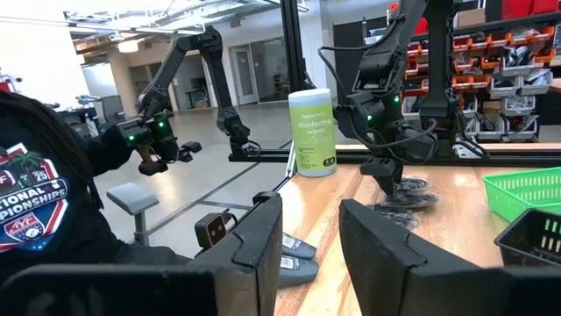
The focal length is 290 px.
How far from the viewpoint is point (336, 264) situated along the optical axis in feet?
1.322

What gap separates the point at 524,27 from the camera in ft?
5.678

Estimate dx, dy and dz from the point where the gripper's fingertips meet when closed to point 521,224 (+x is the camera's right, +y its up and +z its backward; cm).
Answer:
(29.2, -6.2, -24.5)

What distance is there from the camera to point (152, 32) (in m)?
5.099

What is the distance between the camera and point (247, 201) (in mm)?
2537

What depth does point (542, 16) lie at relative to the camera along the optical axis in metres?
1.663

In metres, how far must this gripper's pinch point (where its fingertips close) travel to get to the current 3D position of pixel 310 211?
0.455

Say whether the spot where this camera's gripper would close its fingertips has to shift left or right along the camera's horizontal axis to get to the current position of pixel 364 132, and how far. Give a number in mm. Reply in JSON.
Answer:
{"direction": "right", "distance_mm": 128}

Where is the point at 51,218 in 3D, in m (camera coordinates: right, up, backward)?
(-0.387, -0.097, -0.471)

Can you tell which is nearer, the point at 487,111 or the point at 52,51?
the point at 487,111

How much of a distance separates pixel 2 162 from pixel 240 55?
514.5 centimetres

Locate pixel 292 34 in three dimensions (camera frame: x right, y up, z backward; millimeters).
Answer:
(27, 319, -721)

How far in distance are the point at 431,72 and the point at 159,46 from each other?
18.378ft

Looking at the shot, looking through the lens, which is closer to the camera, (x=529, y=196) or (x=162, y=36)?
(x=529, y=196)

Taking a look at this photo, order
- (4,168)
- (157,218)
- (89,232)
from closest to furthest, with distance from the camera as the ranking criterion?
(4,168) → (89,232) → (157,218)

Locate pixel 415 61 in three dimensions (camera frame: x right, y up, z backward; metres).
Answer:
(1.005, 0.747, -2.128)

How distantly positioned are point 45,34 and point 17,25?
0.326 metres

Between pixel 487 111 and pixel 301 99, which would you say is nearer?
pixel 301 99

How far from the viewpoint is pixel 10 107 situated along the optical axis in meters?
0.457

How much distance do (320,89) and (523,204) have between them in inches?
17.77

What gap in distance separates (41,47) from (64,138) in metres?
5.679

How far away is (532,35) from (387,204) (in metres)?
1.966

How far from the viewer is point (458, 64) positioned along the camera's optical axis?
6.584ft

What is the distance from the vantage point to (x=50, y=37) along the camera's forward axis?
4642 millimetres

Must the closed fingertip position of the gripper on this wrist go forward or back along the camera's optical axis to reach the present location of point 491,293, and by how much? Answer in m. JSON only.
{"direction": "back", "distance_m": 0.073}

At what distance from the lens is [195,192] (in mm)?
2874

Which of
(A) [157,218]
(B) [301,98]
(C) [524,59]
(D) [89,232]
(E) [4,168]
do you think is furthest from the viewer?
(A) [157,218]
